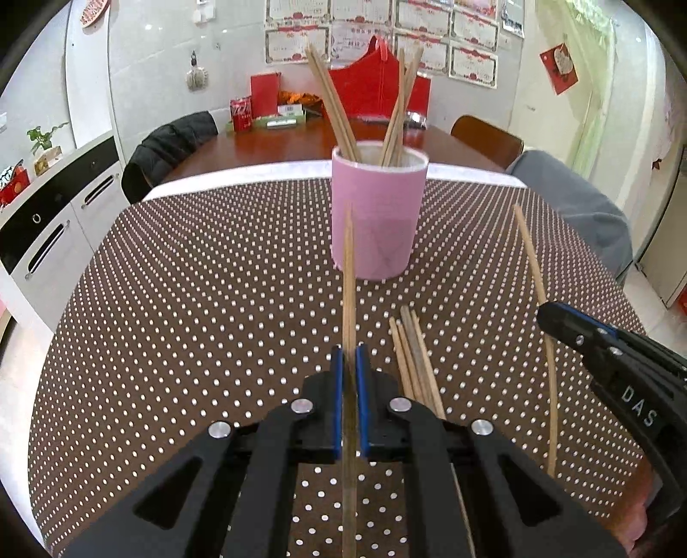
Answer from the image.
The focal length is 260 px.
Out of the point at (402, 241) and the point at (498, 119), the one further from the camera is the point at (498, 119).
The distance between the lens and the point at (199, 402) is 0.15 metres.
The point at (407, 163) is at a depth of 0.22 metres.
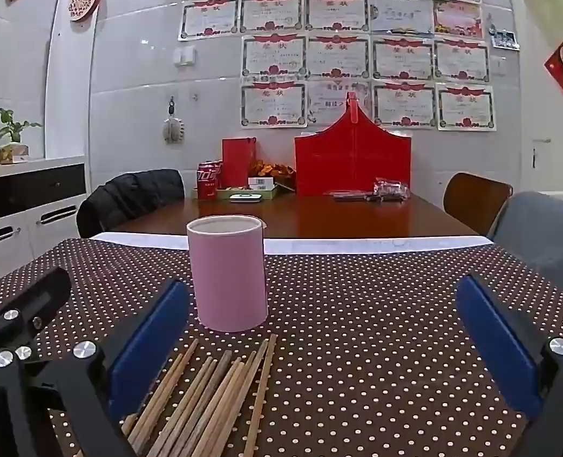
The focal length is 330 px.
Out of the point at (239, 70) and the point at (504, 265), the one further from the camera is the point at (239, 70).
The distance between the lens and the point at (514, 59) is 1.07 metres.
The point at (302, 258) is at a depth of 0.54 metres.
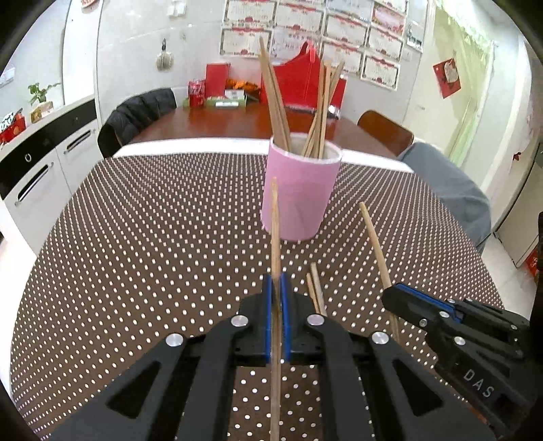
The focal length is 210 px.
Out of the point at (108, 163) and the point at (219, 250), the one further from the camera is the point at (108, 163).
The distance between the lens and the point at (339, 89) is 0.83 metres.
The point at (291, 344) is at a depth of 0.07 metres.
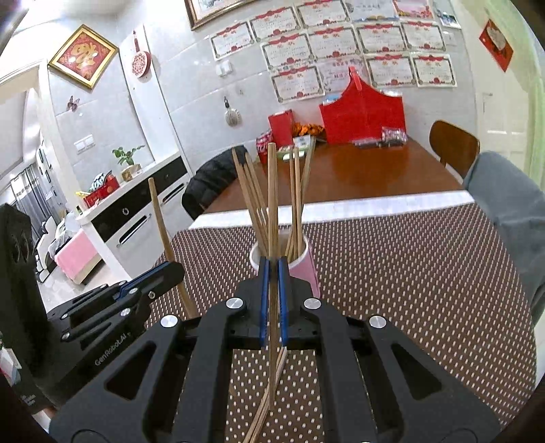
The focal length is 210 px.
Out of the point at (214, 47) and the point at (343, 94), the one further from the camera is the point at (214, 47).
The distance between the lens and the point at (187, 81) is 1.14 metres.
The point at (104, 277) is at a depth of 1.78 metres.
